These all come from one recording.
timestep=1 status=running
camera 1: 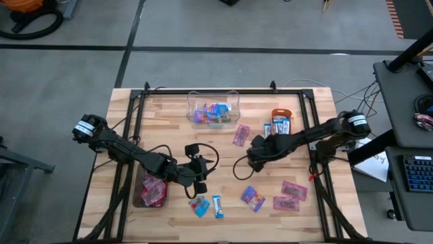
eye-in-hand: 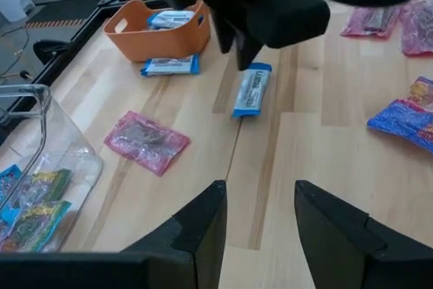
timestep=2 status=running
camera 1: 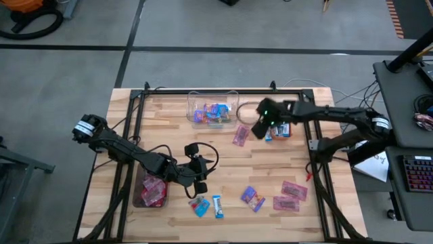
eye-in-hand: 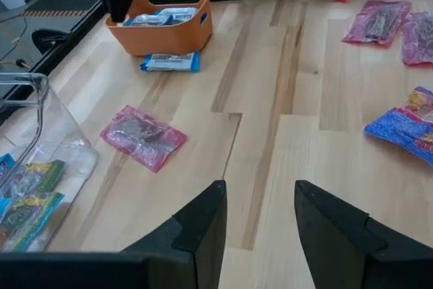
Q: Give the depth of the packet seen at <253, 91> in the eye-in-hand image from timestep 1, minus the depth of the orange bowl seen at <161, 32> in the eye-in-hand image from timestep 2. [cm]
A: -6.0 cm
